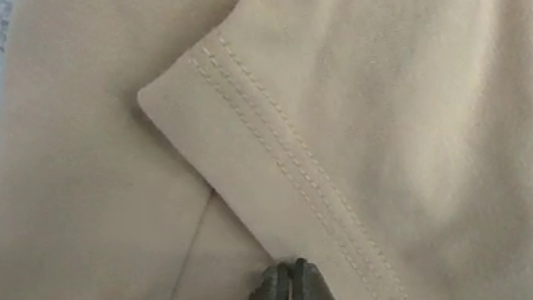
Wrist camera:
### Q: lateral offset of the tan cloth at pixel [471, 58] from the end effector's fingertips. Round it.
4 centimetres right

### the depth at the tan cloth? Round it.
13 centimetres

